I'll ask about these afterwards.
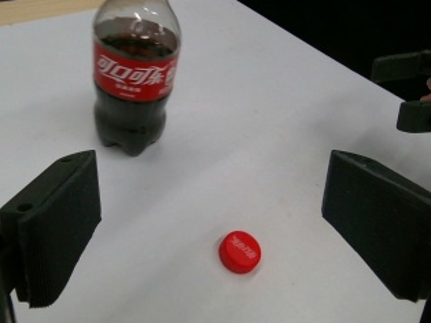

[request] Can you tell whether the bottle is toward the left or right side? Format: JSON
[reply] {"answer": "left"}
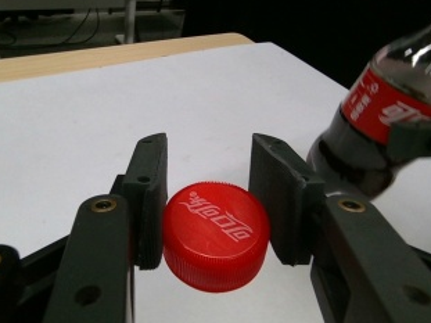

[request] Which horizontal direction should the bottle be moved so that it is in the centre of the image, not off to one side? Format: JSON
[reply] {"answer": "left"}
